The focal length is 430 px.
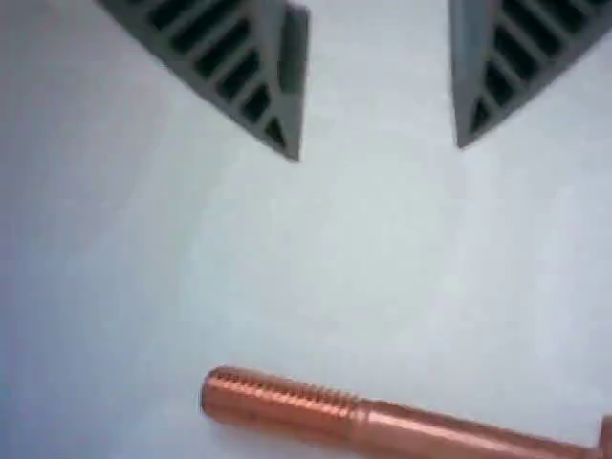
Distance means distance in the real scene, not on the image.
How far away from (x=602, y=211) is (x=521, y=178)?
3.7 cm

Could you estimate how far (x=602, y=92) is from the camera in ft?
0.502

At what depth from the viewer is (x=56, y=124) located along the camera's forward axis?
0.187 m

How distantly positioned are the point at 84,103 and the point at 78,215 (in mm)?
58

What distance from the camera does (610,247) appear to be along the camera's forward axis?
0.184 m

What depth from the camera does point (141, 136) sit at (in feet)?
0.607

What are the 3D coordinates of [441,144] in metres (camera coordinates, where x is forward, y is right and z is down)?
(0.170, 0.057, -0.031)

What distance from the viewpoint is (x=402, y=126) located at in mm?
168

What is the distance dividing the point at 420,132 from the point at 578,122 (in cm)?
5.6

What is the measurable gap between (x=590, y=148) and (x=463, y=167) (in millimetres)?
45

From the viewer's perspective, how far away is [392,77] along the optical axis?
159mm

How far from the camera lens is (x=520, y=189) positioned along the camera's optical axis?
17.6 centimetres

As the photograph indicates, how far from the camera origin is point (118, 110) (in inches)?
7.07

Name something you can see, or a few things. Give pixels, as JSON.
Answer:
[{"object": "copper bolt", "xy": [382, 421]}]

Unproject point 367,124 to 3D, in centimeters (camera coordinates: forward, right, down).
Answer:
(17.0, 2.8, -3.9)
